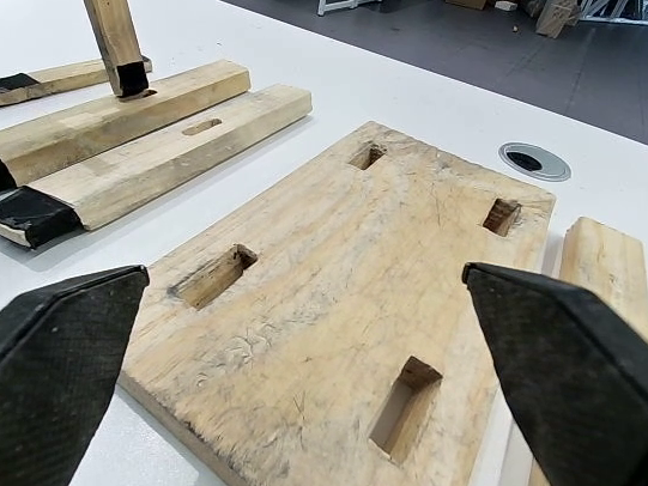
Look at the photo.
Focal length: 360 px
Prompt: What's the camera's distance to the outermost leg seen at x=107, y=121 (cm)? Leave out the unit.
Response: 24.0

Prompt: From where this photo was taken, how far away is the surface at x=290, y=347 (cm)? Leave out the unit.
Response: 13.2

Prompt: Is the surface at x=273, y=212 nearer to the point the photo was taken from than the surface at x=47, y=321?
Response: No.

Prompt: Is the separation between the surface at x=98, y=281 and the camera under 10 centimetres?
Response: Yes.

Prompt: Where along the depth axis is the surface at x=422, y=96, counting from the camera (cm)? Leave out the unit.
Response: 39.5

